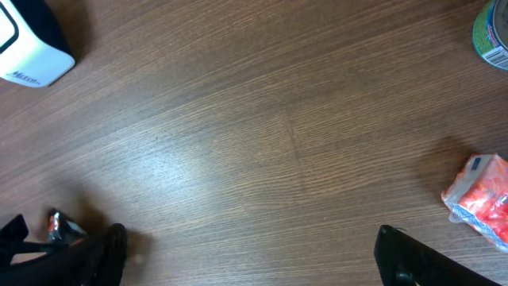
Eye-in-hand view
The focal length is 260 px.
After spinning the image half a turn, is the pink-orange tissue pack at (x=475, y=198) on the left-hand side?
yes
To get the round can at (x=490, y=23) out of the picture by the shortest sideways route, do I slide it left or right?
right
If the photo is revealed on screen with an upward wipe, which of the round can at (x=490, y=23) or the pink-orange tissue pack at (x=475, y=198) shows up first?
the pink-orange tissue pack
